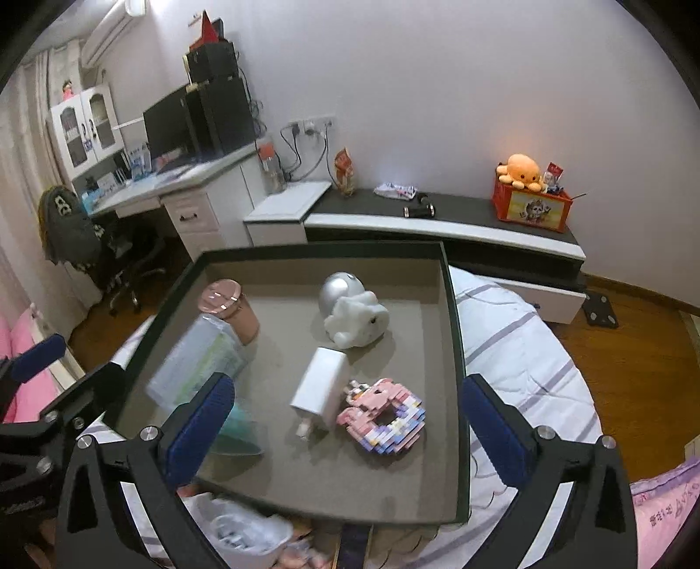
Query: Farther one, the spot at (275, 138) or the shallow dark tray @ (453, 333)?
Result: the spot at (275, 138)
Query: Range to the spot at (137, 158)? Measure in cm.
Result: It's 140.3 centimeters away.
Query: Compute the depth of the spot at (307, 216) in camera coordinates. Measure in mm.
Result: The depth is 1100 millimeters.
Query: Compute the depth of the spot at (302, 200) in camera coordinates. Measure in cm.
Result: Around 116.2 centimeters.
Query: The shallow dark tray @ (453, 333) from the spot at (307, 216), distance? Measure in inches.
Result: They're about 40.1 inches apart.
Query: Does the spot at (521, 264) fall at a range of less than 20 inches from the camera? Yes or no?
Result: No.
